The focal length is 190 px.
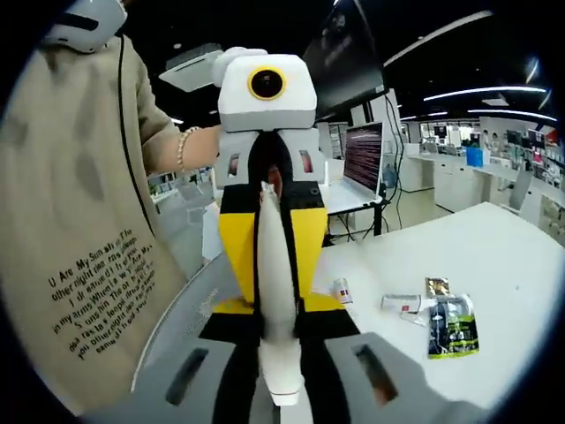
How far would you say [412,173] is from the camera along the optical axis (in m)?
2.852

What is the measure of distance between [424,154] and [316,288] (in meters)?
3.758

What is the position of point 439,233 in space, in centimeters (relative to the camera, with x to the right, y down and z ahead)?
(55.5, 7.6, 46.8)

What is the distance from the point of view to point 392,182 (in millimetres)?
3387

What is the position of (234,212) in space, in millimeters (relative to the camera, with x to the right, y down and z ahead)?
(-26, 0, 104)

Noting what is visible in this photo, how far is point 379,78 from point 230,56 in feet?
1.183

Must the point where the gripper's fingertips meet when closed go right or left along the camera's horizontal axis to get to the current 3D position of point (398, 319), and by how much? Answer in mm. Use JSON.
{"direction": "right", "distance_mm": 215}

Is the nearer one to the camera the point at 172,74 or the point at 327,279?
the point at 327,279

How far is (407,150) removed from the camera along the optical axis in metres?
2.801

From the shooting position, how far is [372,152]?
0.513m

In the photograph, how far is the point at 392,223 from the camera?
1.971 metres

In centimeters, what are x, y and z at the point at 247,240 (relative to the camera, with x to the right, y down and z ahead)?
(-1.7, 1.5, 9.6)

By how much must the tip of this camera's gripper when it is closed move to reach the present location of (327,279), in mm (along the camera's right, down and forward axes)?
(106, 114, 305)

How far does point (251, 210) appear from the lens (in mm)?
104

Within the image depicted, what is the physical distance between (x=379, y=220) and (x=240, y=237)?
2.458 feet

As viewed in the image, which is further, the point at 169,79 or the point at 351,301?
the point at 169,79

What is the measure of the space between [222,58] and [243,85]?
0.044 m

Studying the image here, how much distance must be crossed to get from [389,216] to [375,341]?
100.23 inches

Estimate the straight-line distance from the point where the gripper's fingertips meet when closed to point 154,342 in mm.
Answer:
190

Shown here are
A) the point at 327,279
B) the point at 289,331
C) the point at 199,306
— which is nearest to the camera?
the point at 289,331

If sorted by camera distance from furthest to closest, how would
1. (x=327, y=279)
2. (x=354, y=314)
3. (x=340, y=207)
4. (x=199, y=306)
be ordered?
1. (x=340, y=207)
2. (x=327, y=279)
3. (x=354, y=314)
4. (x=199, y=306)

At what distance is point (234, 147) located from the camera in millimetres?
134

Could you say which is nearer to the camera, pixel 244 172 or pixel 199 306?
pixel 244 172

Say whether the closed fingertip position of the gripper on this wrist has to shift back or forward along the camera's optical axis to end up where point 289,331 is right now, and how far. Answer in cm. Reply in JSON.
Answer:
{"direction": "back", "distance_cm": 4.8}

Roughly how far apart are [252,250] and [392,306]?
33.5 cm

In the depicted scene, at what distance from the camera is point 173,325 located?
0.177 meters

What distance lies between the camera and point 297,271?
0.289 feet
